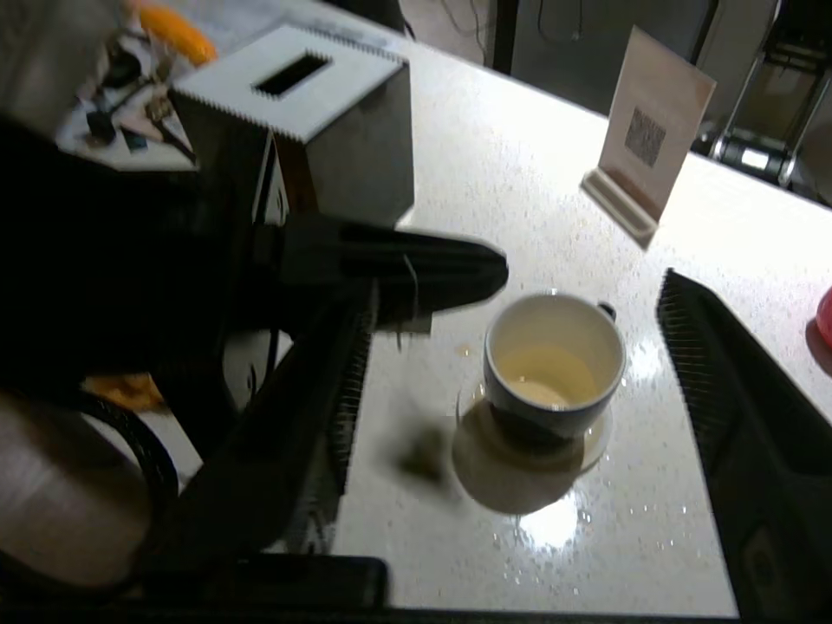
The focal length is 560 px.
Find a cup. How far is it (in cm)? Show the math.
Position in the image: (553, 336)
Edges: (554, 291), (554, 444)
Apparent size = 444 - 291 = 153 px
True size ≈ 10.2 cm
Distance = focal length · true size / apparent size = 560 · 10.2 / 153 = 37.3 cm
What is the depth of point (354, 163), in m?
0.45
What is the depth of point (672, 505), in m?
0.39
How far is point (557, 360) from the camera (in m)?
0.40
